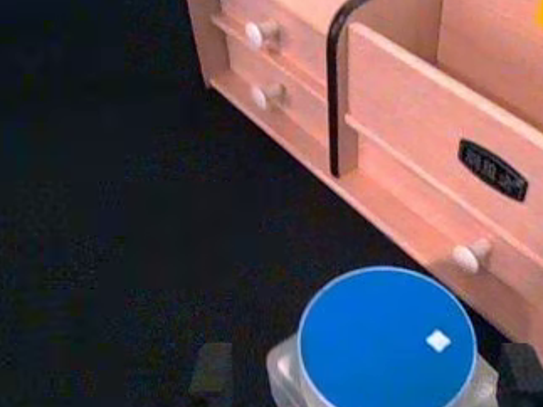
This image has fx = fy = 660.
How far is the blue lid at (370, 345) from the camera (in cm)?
19.7
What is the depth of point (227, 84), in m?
0.369
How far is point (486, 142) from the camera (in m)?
0.228
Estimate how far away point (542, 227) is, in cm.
22.5
